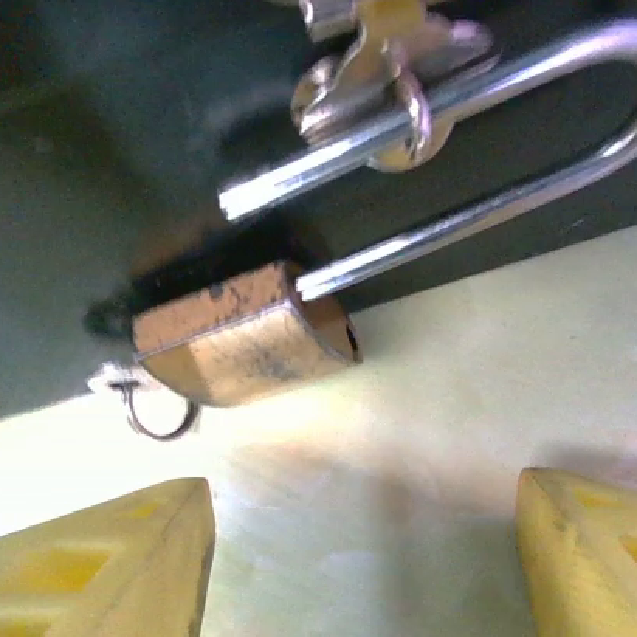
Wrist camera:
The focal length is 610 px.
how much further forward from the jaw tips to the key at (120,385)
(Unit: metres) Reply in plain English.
The fingertips would draw level with the key at (120,385) after a forward move of 0.024 metres.
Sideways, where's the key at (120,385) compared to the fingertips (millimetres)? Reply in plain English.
The arm's lateral step to align the jaws with the key at (120,385) is 46 millimetres to the left.
